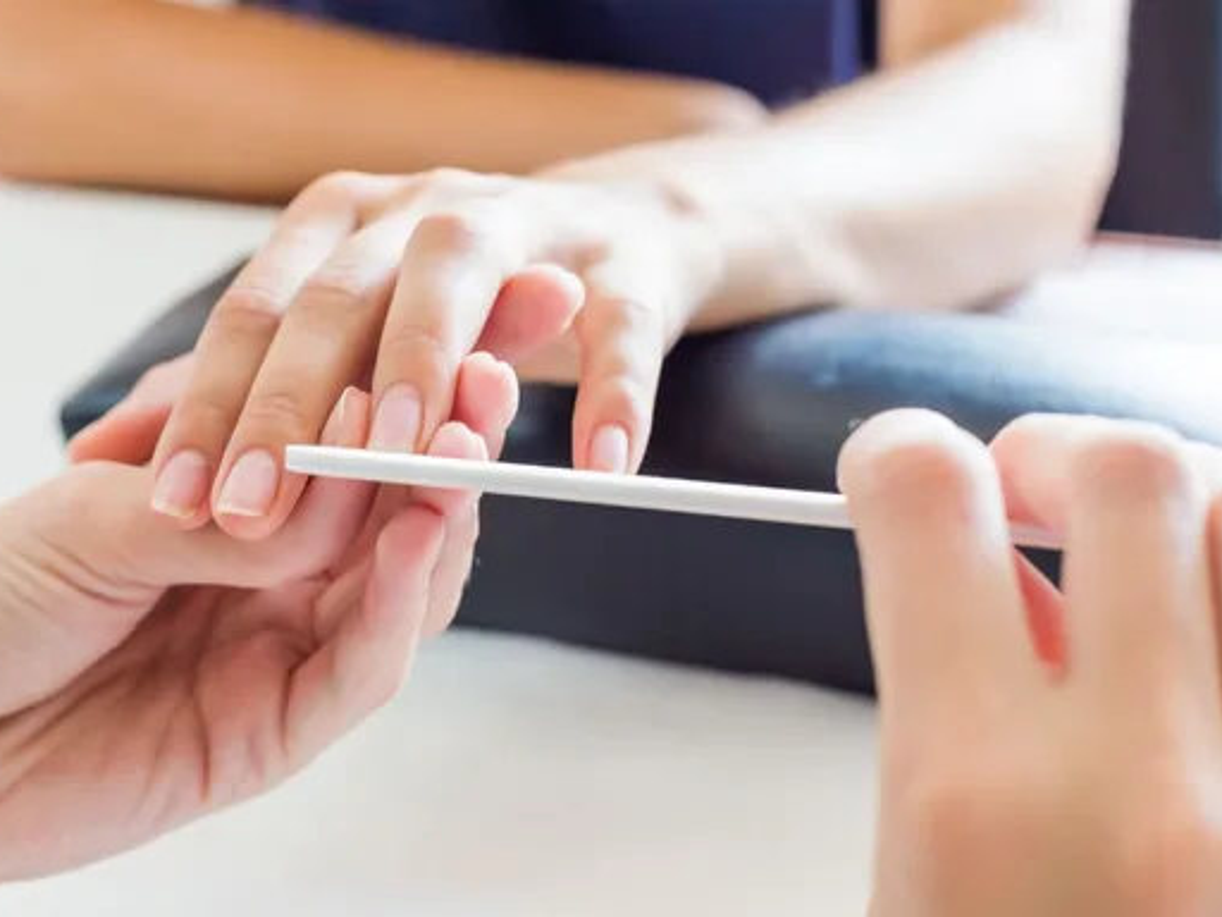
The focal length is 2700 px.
Compared with the nail file seen at (588, 490), is the surface at (578, 232) closer to the camera? Reply YES or NO. NO.
How far away from the viewer does the surface at (624, 662) sit? A rough figure will do. Don't use digits. Seventy centimetres.
how far away is the surface at (655, 789) from the camera in this shot
A rough figure will do. Don't use digits. Sixty-five centimetres.
How far from the camera would you say the surface at (1060, 729) is? A rough figure will do. Don't use digits. Forty-five centimetres.
